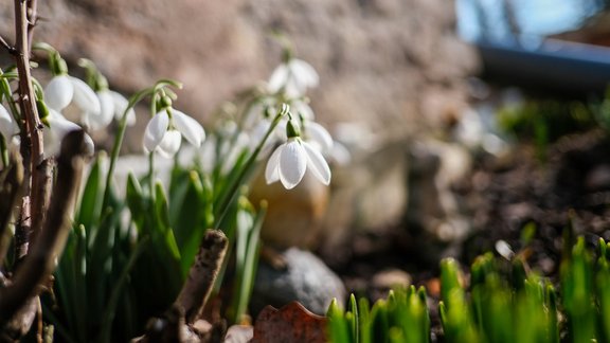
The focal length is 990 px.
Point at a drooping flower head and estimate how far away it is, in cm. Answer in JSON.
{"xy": [295, 161], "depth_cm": 40.3}
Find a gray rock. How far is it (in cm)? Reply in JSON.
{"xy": [297, 283], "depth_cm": 54.9}
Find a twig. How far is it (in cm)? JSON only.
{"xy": [202, 274], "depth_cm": 38.0}
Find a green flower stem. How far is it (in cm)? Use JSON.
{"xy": [245, 172], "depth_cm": 43.0}
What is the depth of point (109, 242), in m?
0.452
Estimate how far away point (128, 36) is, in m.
0.645
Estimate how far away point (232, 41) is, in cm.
74.1
